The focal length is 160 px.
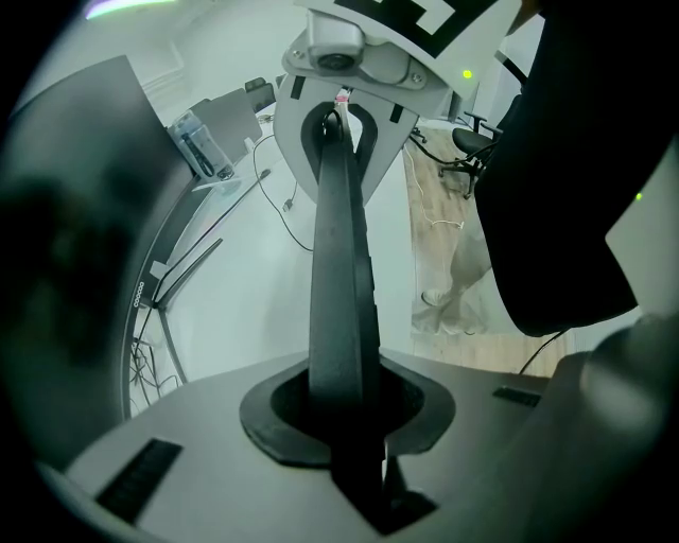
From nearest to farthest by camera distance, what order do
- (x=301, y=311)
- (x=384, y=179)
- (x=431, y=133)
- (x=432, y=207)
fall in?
1. (x=301, y=311)
2. (x=384, y=179)
3. (x=432, y=207)
4. (x=431, y=133)

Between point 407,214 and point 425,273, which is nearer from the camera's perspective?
point 407,214

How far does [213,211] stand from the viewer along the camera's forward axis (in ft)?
1.225

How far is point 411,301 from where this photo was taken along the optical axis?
208mm

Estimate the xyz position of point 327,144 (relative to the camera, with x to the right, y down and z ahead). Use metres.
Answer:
(-0.011, -0.105, 0.114)

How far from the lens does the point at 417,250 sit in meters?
1.087

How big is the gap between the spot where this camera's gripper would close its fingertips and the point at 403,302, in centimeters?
12.6

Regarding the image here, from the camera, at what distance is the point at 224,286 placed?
26.4 cm

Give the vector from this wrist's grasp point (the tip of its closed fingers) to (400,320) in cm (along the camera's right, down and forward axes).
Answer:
(7.1, 1.4, 9.0)

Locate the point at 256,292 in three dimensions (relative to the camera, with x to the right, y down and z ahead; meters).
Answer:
(-0.142, 0.038, 0.250)

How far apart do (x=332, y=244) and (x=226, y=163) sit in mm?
489

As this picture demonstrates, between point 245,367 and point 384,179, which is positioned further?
point 384,179

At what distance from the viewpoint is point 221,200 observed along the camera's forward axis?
0.390m

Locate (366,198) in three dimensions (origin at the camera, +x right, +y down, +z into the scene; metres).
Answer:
(0.023, -0.064, 0.137)

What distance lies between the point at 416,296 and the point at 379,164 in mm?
995

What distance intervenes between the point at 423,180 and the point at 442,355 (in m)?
1.547

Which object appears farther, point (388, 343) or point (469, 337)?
point (469, 337)

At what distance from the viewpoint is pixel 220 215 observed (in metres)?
0.359

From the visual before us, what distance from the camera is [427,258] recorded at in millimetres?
1055

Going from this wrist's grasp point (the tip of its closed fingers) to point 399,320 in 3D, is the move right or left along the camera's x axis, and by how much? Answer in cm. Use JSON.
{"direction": "right", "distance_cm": 6.9}

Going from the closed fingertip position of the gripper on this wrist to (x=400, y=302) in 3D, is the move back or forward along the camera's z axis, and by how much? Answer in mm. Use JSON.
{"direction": "forward", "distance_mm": 100}

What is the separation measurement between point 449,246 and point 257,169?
4.144 ft

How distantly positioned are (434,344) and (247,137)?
1394mm

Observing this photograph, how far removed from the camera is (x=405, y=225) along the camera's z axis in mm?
260

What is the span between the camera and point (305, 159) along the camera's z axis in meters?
0.108

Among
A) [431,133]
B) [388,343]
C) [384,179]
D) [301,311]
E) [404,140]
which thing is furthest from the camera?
[431,133]

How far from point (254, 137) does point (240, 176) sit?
0.912 feet
